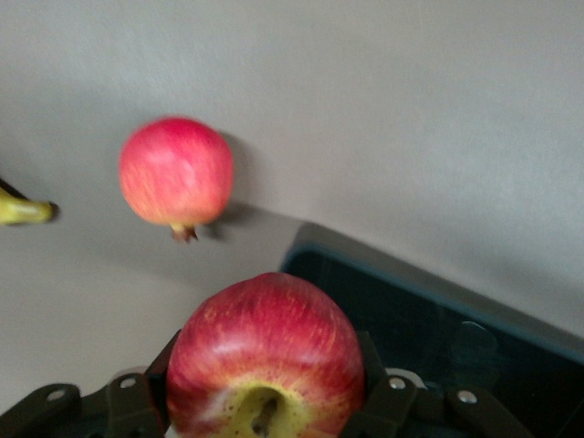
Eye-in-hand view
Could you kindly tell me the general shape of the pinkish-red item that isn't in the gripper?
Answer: Round, with a small pointed crown
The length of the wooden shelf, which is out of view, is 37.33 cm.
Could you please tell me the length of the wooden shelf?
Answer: 37.33 cm
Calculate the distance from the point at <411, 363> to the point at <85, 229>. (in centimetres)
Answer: It's about 31.1 cm.
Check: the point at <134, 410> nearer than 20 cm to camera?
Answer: yes
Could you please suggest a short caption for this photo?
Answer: Robot gripper holding a fruit
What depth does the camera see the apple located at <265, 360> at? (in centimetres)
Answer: It's roughly 10.6 cm from the lens.
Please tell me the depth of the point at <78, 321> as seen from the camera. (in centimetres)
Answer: 32.4 cm.
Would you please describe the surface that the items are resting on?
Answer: A plain, smooth grey surface
